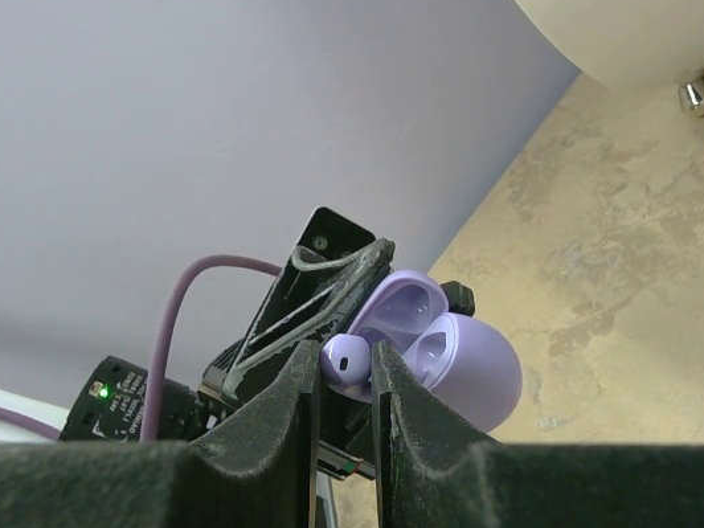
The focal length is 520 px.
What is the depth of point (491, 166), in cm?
67.7
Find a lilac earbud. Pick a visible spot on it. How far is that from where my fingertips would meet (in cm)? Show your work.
Where the fingertips would meet: pixel (347, 350), depth ≈ 15.0 cm
Lilac earbud: pixel (347, 355), depth ≈ 14.1 cm
Forward = object depth - fingertip depth = 14.1 - 15.0 = -0.9 cm
Right of the fingertips ≈ 0.0 cm
Down from the fingertips ≈ 0.0 cm
Total distance = √(forward² + right² + down²) = √((-0.9)² + 0.0² + 0.0²) = 0.9 cm
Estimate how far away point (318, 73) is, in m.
0.612
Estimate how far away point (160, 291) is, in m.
0.690
